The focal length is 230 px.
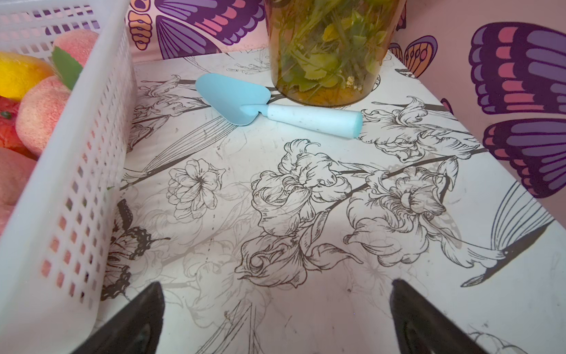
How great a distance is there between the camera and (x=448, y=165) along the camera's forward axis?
8.99 inches

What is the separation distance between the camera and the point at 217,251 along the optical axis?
0.184 metres

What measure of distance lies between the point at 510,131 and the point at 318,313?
0.280 meters

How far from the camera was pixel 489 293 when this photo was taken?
16.6 centimetres

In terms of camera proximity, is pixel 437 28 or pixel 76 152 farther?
pixel 437 28

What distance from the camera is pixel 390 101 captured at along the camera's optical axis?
11.33 inches

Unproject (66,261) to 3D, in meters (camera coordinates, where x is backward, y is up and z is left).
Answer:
(-0.116, -0.040, 0.109)

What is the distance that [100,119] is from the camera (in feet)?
0.530

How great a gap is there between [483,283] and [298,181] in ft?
0.495

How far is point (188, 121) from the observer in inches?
10.64

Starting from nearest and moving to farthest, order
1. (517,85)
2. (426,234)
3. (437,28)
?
(426,234) → (517,85) → (437,28)

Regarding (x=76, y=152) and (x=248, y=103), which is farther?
(x=248, y=103)

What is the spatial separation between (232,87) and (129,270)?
21.0cm

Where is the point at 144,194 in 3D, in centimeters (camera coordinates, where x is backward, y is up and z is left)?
(-21.2, -1.4, 13.0)

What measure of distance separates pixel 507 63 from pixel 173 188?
0.364m

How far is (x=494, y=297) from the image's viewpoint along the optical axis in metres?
0.165

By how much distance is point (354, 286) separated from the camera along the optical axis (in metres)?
0.169
